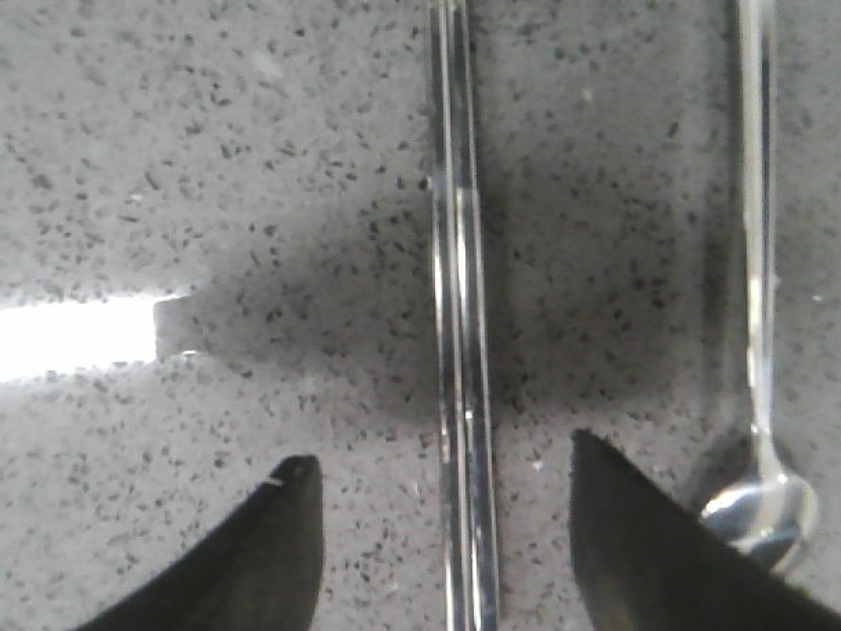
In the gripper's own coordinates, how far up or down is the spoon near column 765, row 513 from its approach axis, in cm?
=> Down 3.8 cm
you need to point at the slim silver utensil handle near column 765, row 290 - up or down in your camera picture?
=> Up
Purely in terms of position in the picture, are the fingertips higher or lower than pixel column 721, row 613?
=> Higher
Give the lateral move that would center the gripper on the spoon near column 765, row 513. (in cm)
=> Right 8.0 cm
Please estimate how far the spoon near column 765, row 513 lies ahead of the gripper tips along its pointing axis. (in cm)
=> 5.0 cm
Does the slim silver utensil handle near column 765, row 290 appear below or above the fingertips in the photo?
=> Above
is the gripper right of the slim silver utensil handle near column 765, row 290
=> No
